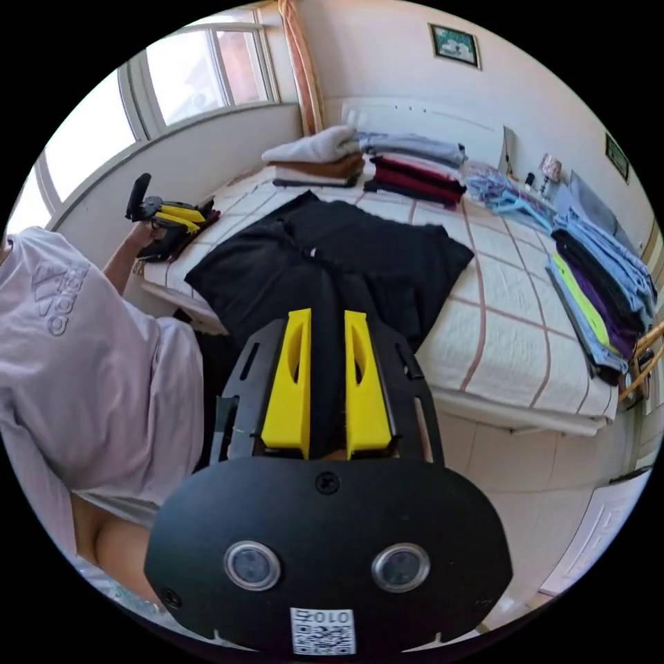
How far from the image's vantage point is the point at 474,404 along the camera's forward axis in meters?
0.364

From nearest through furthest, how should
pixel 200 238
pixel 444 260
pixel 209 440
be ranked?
pixel 209 440, pixel 444 260, pixel 200 238

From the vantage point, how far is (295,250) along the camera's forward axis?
17.29 inches

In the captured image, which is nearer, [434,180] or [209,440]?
[209,440]

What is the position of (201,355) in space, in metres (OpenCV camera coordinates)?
(-0.289, 0.036, 0.372)

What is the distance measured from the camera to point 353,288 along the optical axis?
0.362 meters

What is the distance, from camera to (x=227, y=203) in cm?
76.5

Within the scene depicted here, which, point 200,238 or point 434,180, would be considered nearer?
point 434,180

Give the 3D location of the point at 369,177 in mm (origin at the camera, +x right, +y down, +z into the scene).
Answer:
(173, -758, 711)

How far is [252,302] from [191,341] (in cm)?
17.1

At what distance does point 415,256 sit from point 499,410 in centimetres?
41.9

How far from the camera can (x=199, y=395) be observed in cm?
32.2

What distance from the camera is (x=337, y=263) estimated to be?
0.407 meters

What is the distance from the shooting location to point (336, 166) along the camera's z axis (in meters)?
0.584

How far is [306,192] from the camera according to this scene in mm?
589

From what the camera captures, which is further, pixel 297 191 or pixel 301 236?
pixel 297 191

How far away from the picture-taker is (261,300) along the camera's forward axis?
15.76 inches

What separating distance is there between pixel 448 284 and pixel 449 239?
149 millimetres

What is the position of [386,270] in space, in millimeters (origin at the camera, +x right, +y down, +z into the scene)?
(117, -146, 388)

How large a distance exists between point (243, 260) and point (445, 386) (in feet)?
1.860

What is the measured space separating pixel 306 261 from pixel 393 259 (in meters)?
0.200

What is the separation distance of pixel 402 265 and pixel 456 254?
0.505ft

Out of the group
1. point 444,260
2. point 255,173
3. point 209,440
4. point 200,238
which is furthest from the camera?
point 255,173
